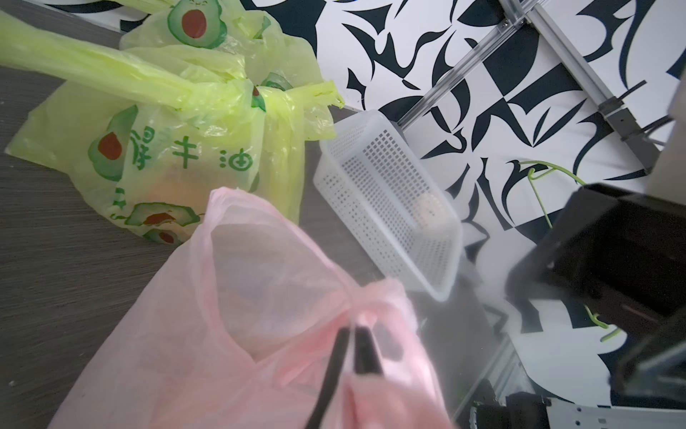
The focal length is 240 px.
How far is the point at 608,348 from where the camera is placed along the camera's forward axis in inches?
22.22

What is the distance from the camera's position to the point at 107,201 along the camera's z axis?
188mm

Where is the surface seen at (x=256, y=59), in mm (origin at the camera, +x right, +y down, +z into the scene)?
(-107, -158, 275)

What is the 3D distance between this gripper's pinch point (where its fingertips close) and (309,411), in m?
0.060

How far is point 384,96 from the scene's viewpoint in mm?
772

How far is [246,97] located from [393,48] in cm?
57.2

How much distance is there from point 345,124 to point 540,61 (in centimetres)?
57.3

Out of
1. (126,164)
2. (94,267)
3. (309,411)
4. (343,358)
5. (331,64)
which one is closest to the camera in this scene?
(343,358)

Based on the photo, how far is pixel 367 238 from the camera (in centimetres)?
44.5

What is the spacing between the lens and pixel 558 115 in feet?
1.991

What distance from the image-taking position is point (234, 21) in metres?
0.270

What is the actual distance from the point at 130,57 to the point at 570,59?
820 mm

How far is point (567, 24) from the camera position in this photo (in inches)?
23.00

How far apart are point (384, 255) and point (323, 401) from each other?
38.0cm

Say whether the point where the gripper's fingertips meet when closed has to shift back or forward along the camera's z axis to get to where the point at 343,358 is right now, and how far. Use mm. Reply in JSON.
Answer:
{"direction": "back", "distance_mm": 20}

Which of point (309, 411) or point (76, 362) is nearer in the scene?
point (309, 411)

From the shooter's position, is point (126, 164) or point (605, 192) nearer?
point (605, 192)

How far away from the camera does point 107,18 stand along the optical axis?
1.202 ft

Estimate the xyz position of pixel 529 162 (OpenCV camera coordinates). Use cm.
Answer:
(49.0, -11.3, 65.5)

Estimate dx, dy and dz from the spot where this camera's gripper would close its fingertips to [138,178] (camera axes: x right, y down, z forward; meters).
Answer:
(-0.151, -0.069, 0.075)

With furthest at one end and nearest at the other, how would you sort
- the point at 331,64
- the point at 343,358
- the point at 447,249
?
the point at 331,64, the point at 447,249, the point at 343,358

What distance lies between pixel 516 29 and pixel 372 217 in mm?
690

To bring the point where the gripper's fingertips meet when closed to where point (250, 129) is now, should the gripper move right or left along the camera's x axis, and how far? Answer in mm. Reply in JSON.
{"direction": "left", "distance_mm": 79}

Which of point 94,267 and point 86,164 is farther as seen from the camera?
point 94,267

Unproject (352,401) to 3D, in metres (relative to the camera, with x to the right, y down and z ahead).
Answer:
(0.001, 0.047, 0.061)

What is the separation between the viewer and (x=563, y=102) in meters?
0.599

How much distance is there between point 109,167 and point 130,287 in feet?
0.437
